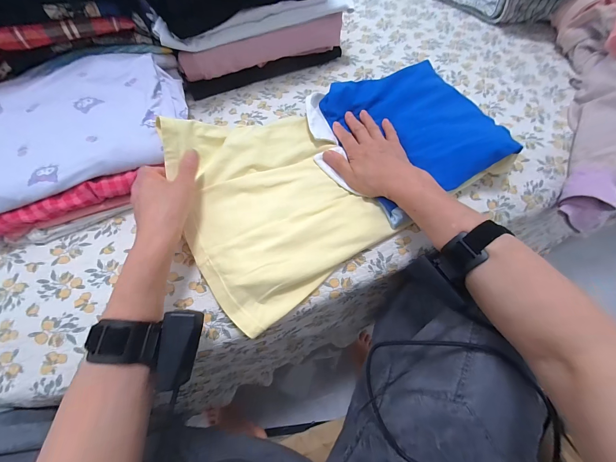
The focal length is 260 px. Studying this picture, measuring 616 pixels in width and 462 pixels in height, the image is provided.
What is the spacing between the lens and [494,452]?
280mm

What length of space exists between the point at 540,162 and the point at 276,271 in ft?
1.378

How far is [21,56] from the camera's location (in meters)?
0.363

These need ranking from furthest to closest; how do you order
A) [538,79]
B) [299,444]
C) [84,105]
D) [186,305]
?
[538,79] > [299,444] > [84,105] > [186,305]

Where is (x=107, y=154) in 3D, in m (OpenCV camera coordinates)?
(-0.262, -0.101, 0.339)

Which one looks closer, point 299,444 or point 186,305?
point 186,305

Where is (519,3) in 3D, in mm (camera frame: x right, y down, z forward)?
(427, -460, 526)

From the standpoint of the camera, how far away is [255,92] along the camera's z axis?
0.482 meters

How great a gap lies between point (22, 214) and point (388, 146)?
473 mm

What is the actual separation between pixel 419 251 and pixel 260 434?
524 millimetres

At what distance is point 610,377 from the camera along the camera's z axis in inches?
7.51

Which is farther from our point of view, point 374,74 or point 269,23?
point 374,74

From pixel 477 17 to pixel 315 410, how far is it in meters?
0.994

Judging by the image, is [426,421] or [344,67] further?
[344,67]

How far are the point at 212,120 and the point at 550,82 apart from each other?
0.608m

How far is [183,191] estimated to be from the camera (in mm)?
303

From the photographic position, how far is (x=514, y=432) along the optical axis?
0.286 m

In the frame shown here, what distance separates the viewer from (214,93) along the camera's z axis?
48.9 centimetres

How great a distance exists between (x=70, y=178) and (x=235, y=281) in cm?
24.5

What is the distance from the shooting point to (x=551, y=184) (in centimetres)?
38.1

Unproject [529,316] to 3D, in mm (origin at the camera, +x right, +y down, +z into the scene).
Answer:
(202, 78, 237)

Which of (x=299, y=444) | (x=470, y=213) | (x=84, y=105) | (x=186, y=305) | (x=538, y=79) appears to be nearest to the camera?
(x=470, y=213)

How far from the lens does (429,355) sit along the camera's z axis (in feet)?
1.133
